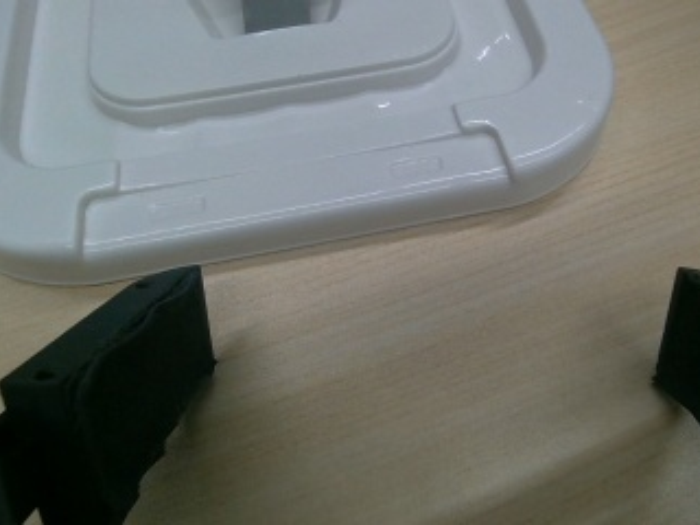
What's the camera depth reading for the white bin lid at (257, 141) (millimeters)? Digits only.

117

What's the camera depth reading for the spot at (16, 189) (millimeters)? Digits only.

111

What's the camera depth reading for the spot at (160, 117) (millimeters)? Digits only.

122

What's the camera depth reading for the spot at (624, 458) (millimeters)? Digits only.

86

